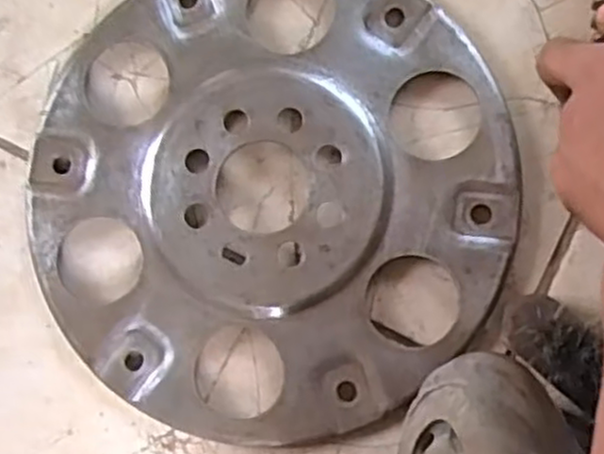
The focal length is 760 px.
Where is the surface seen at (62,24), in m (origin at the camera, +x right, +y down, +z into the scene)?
(-0.135, -0.114, 0.436)

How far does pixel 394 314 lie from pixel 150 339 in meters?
0.13

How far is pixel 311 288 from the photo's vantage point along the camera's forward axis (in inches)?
15.53

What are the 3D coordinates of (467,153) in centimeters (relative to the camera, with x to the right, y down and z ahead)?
(8.7, -3.9, 39.5)

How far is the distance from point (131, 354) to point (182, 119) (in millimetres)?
129

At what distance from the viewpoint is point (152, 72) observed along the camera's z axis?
0.43 metres

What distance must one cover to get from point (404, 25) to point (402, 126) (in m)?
0.05

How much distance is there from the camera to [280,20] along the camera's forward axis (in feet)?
1.38

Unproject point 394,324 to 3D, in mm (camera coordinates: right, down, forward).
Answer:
(49, 52, 401)

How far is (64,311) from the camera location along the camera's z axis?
420 mm

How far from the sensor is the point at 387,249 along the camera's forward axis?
395mm

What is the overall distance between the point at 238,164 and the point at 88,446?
0.17 metres

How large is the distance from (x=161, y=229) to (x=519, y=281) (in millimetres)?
192

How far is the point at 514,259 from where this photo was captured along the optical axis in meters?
0.39

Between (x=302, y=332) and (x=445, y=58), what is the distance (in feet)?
0.53

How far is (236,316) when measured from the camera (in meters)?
0.40

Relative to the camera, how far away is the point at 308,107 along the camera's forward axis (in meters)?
0.40

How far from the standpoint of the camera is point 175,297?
40.7cm
